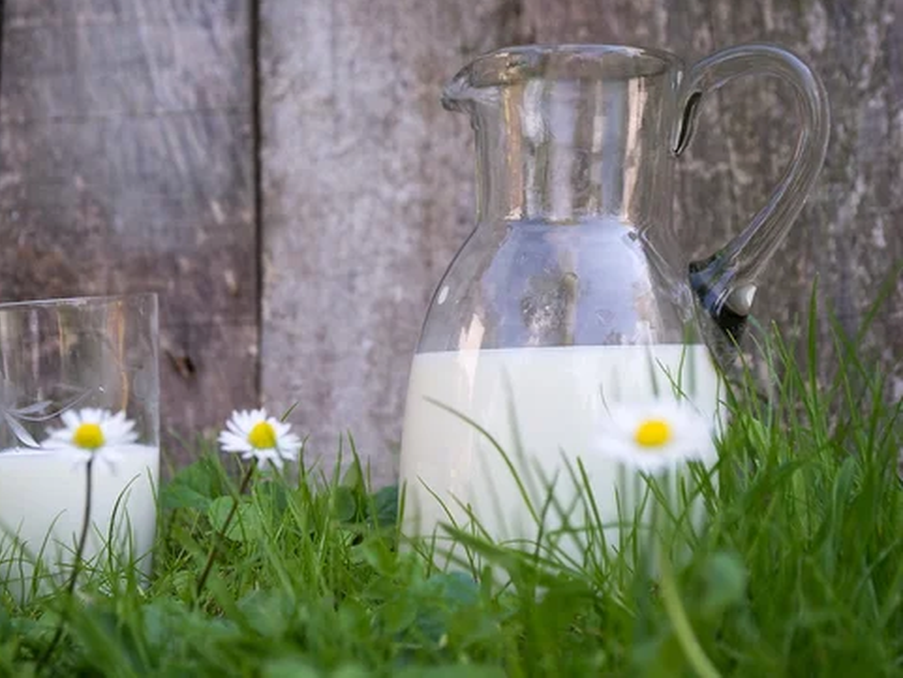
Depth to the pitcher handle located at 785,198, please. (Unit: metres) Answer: 0.624m
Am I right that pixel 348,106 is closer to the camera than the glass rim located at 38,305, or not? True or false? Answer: False
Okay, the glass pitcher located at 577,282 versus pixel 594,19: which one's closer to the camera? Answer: The glass pitcher located at 577,282
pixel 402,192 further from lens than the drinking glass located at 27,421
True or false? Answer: True
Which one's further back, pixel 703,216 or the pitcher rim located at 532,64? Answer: Pixel 703,216
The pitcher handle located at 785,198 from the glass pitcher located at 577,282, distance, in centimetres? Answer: 8.6cm
